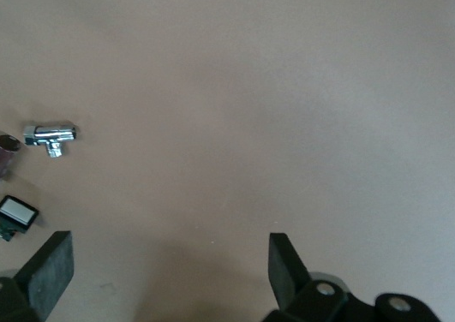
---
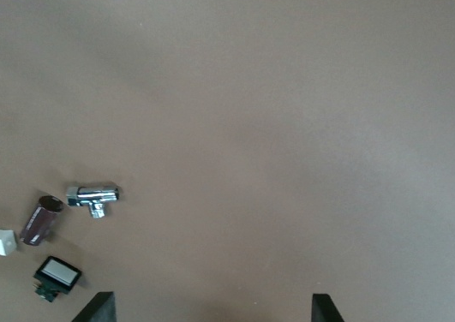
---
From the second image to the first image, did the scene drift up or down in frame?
Up

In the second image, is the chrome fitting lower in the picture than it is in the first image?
Yes

